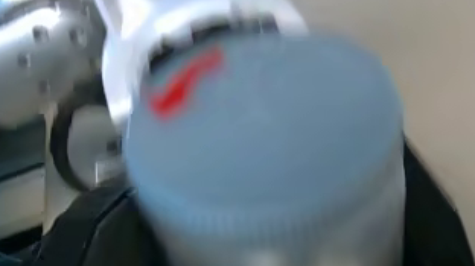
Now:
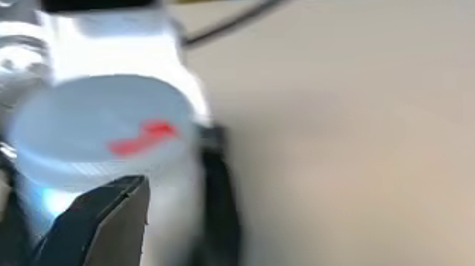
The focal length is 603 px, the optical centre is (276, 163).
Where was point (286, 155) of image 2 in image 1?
hidden
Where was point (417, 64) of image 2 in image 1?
out of view
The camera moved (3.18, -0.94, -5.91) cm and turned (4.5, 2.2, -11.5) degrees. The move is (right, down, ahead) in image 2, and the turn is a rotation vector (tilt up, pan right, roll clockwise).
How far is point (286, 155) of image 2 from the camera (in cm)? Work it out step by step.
Match in image 1: hidden, so can't triangulate
Depth by eye ≈ 47.6 cm
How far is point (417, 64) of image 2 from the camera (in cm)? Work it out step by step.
Match in image 1: out of view, so can't triangulate
Depth by eye ≈ 58.1 cm
